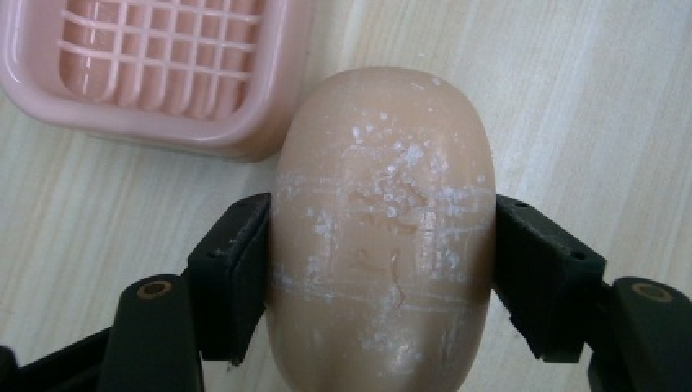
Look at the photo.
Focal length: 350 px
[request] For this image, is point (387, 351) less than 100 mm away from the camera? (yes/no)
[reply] yes
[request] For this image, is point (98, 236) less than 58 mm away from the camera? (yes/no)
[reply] no
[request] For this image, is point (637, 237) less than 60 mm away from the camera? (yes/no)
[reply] no
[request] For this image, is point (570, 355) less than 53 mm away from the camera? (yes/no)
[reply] no
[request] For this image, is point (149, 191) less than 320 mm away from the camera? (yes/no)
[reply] yes
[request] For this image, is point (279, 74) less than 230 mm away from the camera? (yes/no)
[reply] yes
